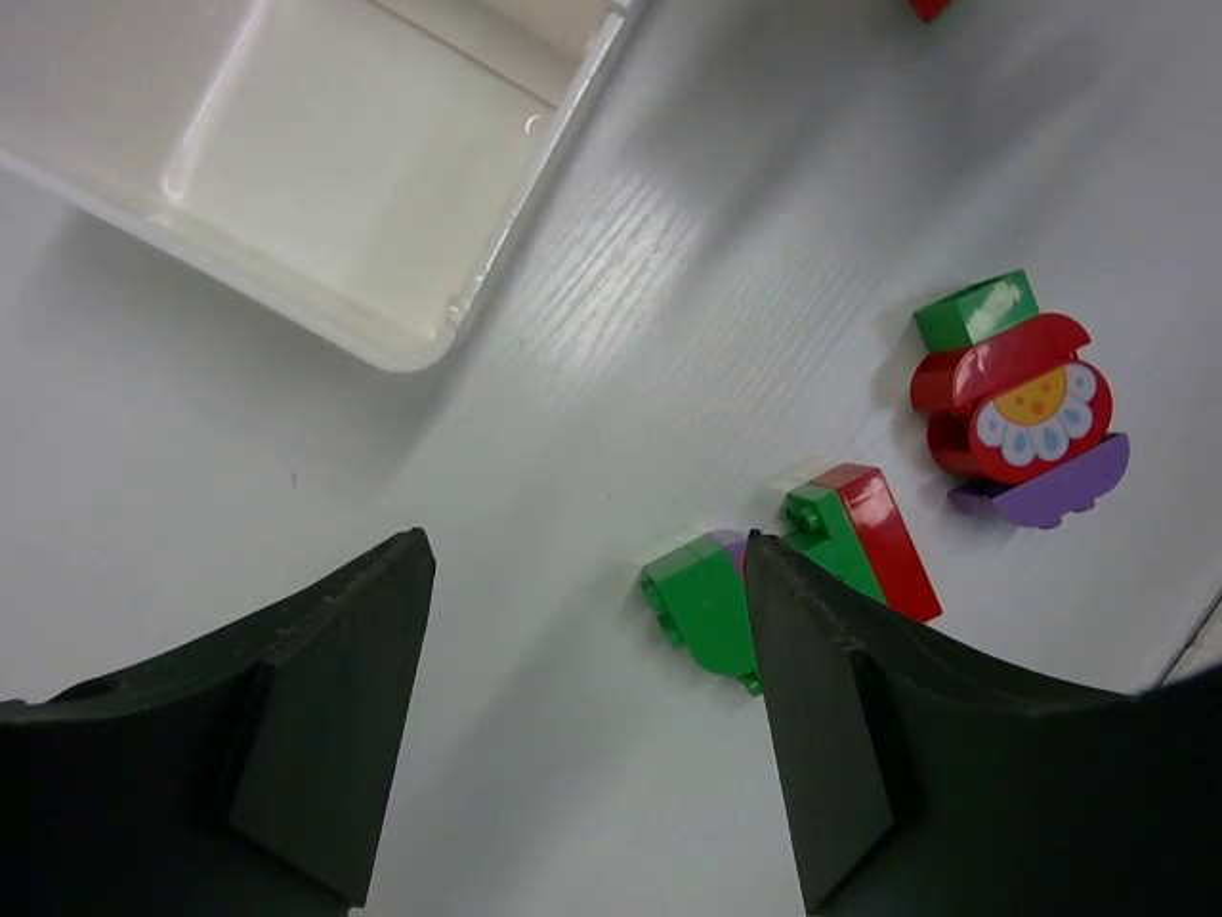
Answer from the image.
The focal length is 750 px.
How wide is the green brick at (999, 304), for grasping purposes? 2.0 cm
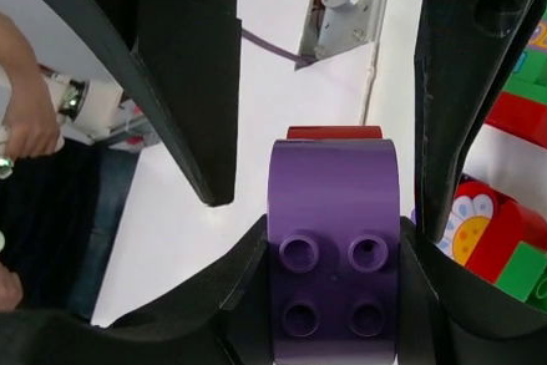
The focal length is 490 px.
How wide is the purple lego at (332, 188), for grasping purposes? 3.0 cm
